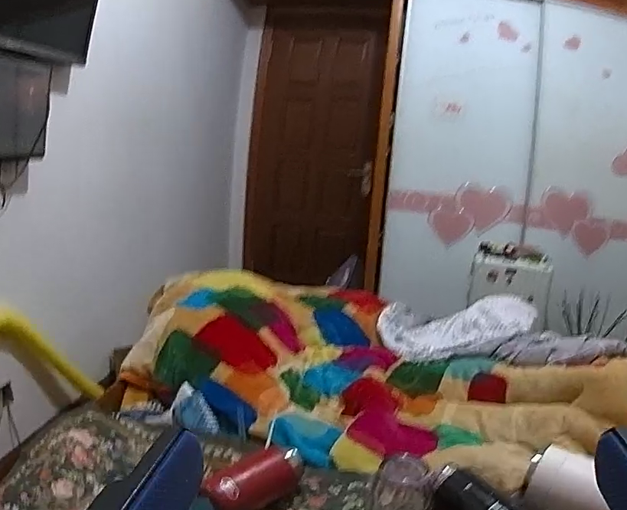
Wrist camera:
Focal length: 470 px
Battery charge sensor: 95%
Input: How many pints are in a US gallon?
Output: 8 pints
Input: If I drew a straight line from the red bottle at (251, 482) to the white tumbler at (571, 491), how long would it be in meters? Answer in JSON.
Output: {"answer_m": 0.35}
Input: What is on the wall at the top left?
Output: A dark flat screen
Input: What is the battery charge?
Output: The battery charge is 95%.
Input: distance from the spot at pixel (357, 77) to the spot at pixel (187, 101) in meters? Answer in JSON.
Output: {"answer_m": 1.09}
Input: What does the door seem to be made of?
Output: The door seems to be made of wood.
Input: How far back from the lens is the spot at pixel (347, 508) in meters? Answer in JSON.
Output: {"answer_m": 0.48}
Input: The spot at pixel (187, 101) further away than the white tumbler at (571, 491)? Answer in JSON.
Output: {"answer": true}
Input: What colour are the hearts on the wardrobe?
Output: Pink
